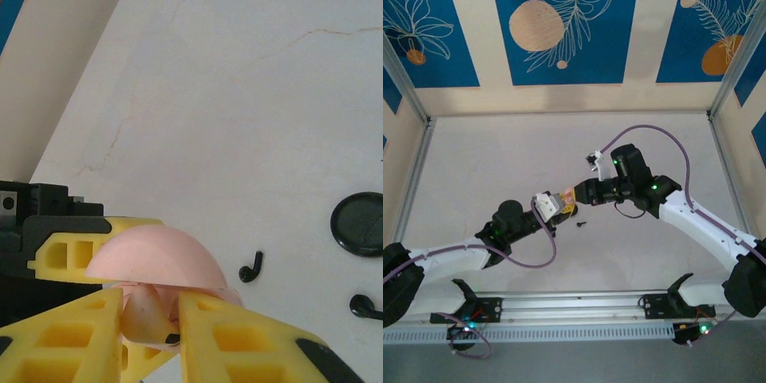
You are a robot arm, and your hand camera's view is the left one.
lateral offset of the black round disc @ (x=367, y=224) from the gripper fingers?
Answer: Right: 0.158m.
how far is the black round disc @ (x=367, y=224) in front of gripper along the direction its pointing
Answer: 0.125m.
